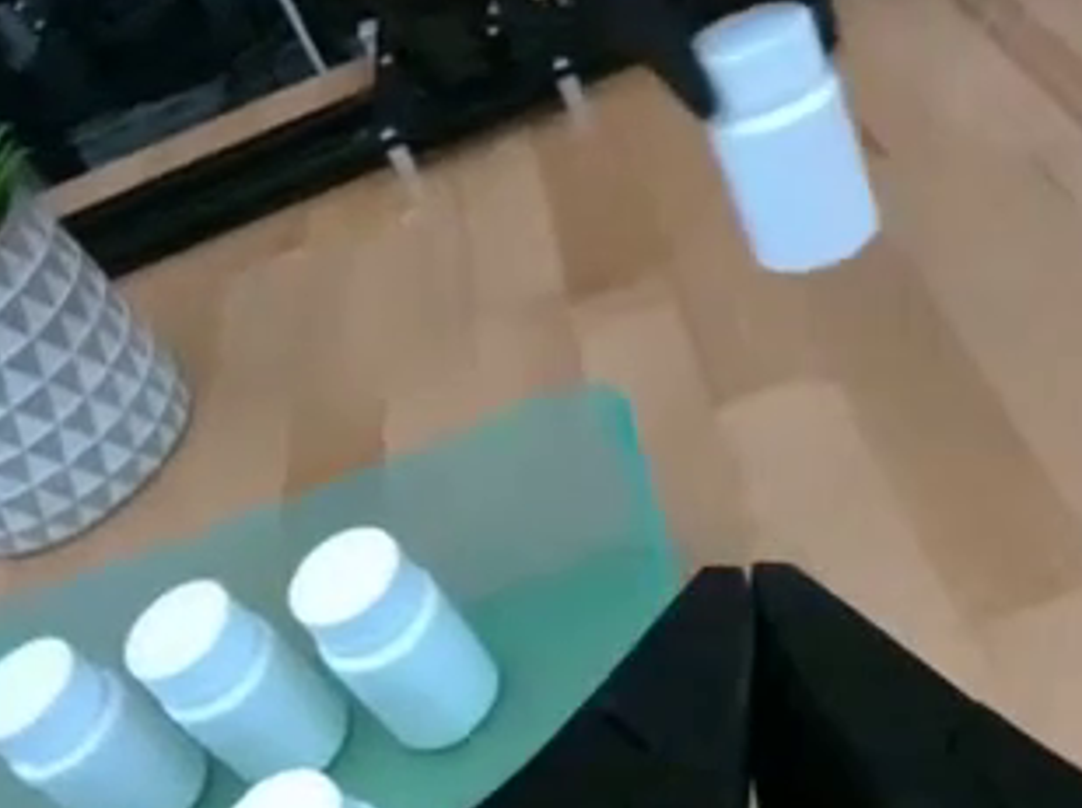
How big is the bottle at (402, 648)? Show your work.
True size ~ 7.8 cm
Endpoints: (314, 549), (475, 729)
Size in the image = sqrt((475 - 314)**2 + (729 - 549)**2) = 241 px
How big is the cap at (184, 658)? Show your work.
True size ~ 3.3 cm
Endpoints: (156, 691), (235, 602)
Size in the image = sqrt((235 - 156)**2 + (691 - 602)**2) = 119 px
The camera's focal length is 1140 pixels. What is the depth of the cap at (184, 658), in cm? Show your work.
Depth = focal length * true size / size in the image = 1140 * 3.3 / 119 = 31.6 cm
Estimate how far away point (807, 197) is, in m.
0.329
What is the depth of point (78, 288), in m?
0.490
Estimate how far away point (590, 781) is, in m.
0.065
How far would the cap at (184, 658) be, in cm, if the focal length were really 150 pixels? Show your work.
Depth = focal length * true size / size in the image = 150 * 3.3 / 119 = 4.2 cm
